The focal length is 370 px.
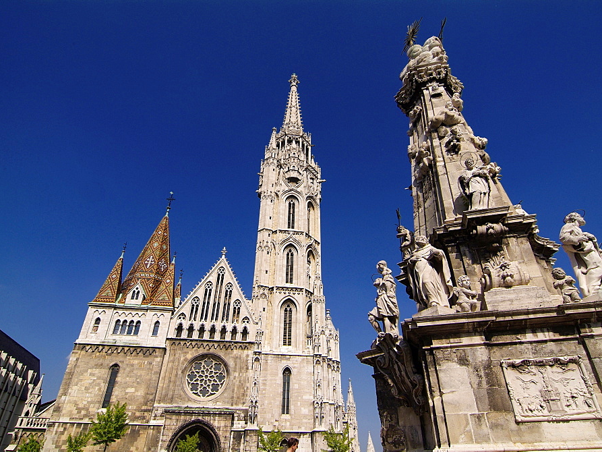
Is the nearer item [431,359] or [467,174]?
[431,359]

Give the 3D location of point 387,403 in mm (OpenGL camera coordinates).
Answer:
(1388, -2852, -5841)

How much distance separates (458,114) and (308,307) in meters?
23.8

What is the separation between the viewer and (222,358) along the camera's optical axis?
2537cm

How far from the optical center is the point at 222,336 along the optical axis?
86.5 ft

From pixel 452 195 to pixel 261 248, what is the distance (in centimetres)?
2526

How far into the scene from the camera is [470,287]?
5.31 m

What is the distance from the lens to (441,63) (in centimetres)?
839

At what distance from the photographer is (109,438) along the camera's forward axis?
776 inches

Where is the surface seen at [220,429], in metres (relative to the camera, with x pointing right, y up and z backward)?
(-4.94, -12.53, -22.73)

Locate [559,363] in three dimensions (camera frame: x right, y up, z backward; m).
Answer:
(3.04, -1.61, -4.22)

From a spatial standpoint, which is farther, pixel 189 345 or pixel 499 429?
pixel 189 345

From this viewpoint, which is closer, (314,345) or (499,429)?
(499,429)

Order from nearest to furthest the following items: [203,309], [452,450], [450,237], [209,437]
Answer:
[452,450] → [450,237] → [209,437] → [203,309]

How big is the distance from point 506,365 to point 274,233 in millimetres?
28100

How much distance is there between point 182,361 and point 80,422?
20.8 feet

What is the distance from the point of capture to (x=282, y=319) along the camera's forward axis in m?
28.0

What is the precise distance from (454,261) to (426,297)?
3.11 ft

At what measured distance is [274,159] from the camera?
3693 cm

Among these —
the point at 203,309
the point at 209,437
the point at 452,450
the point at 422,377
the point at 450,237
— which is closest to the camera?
the point at 452,450

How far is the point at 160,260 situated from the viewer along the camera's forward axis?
1274 inches

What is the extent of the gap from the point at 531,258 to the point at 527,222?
55cm

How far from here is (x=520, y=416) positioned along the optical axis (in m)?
4.07
